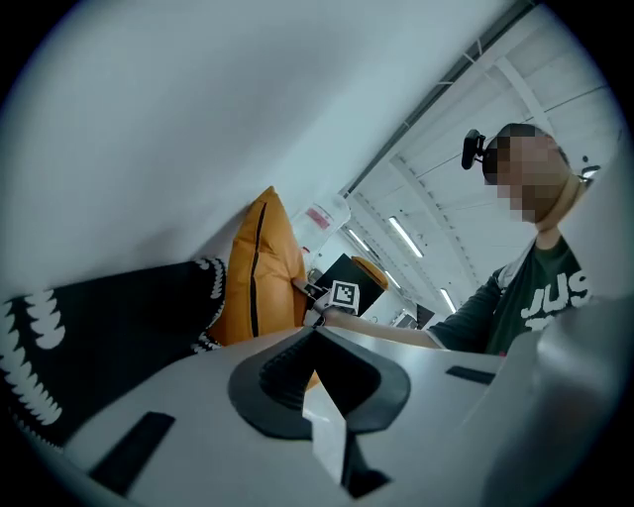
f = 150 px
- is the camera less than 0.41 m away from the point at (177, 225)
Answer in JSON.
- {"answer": true}
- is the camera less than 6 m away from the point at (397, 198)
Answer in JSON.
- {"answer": true}
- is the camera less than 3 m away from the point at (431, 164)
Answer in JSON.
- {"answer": true}
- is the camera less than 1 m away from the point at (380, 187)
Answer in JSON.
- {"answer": false}
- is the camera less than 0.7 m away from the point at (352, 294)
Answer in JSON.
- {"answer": true}
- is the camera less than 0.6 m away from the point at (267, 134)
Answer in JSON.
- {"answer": true}
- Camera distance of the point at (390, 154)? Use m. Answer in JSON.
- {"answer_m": 1.66}
